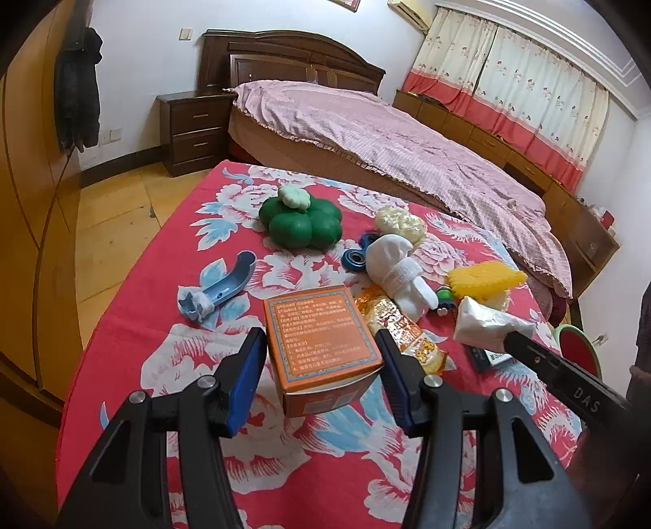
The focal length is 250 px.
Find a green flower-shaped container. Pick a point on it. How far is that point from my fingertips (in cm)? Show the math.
Where the fingertips would meet: pixel (322, 334), depth ≈ 13.1 cm
Green flower-shaped container: pixel (301, 222), depth ≈ 25.1 cm
Ahead = object depth - fingertip depth = 25.1 - 13.1 = 12.0 cm
Right of the fingertips ≈ -2.1 cm
Down from the fingertips ≈ -8.2 cm
Straight-line distance = sqrt(ahead^2 + right^2 + down^2) = sqrt(12.0^2 + (-2.1)^2 + (-8.2)^2) = 14.7 cm
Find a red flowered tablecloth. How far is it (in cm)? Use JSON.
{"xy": [163, 346], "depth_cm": 15.4}
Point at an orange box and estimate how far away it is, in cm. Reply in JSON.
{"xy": [322, 338], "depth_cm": 10.5}
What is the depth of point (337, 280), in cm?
24.4
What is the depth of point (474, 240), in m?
0.395
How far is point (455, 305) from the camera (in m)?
0.225
